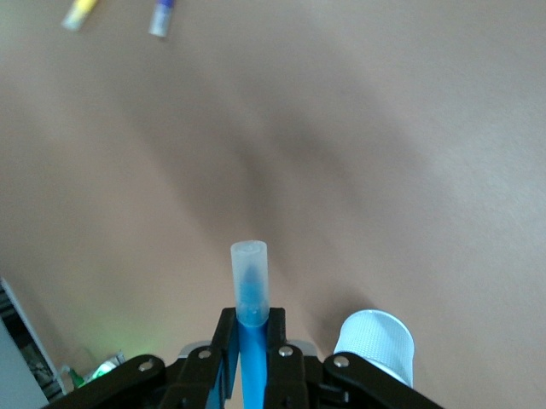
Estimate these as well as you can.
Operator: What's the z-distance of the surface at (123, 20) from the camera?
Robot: 44.1 cm
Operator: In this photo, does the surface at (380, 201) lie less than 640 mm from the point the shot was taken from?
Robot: Yes
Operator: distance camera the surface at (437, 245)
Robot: 33.3 cm
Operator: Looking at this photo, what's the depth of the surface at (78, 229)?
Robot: 54.2 cm
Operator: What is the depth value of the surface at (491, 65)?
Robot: 29.2 cm
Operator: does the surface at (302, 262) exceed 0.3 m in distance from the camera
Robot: Yes
